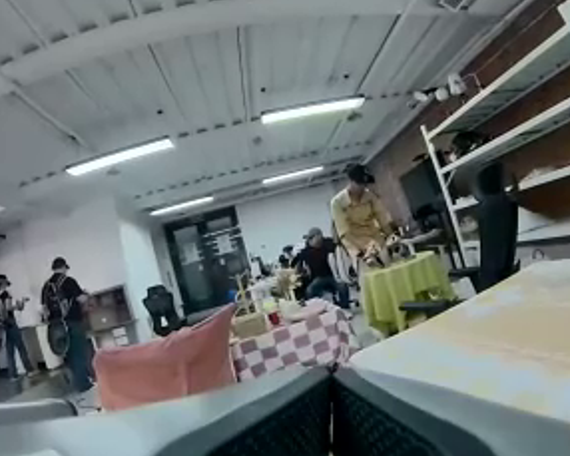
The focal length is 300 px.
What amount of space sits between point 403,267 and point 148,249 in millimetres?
4768

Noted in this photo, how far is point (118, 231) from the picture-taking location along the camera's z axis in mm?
4737

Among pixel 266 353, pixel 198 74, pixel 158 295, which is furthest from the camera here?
pixel 158 295

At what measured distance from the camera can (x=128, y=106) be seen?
2859mm

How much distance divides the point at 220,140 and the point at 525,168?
3.794 m

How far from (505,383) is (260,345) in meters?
1.356

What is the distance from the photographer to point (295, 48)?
2632mm

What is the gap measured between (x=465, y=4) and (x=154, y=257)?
229.72 inches

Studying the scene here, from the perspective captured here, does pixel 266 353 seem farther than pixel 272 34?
No

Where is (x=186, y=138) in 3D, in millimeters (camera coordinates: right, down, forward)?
(-1310, -1162, 3847)

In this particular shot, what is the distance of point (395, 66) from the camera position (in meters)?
3.220

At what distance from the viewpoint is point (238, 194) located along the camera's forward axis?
17.632 feet

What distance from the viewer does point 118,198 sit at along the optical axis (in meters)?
4.889

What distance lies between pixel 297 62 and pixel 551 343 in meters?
3.190

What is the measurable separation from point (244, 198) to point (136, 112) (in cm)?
253.4

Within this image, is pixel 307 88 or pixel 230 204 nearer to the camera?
pixel 307 88

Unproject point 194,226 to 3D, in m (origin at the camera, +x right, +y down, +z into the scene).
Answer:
(-1.576, -0.031, 5.221)

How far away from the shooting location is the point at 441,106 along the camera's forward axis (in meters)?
3.404

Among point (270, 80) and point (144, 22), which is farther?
point (270, 80)

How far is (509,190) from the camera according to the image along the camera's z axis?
1055 millimetres

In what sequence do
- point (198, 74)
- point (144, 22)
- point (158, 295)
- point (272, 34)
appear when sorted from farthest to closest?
point (158, 295) > point (198, 74) > point (272, 34) > point (144, 22)

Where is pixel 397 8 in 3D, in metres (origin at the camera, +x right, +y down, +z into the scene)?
(0.870, -1.809, 2.012)

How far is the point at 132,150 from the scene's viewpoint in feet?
9.668
